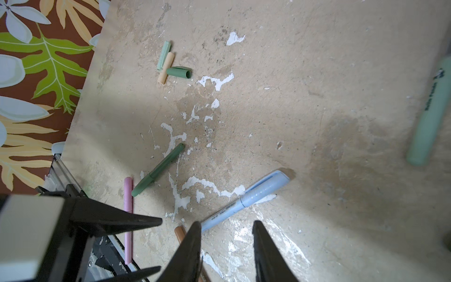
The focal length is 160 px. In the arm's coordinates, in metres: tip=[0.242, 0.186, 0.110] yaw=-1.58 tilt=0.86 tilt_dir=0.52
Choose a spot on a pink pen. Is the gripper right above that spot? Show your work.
Pink pen: pixel (128, 198)
Going straight down, the gripper lands at: (268, 208)
Gap right in the picture ≈ -0.258 m
Gap up in the picture ≈ 0.002 m
Picture right, in the arm's axes = (cos(yaw), sin(yaw)) = (cos(-1.58), sin(-1.58)) = (-0.009, -1.000)
Picture up, in the arm's axes = (-sin(yaw), cos(yaw)) = (1.000, -0.009)
Move = gap right * picture right + gap up * picture up = -0.258 * (-0.009, -1.000) + 0.002 * (1.000, -0.009) = (0.004, 0.258) m
New position = tip + move = (0.242, 0.186) + (0.004, 0.258) = (0.246, 0.444) m
Distance to move = sqrt(0.004^2 + 0.258^2) = 0.258 m
Lined up (within 0.02 m)? 0.258 >= 0.02, so no
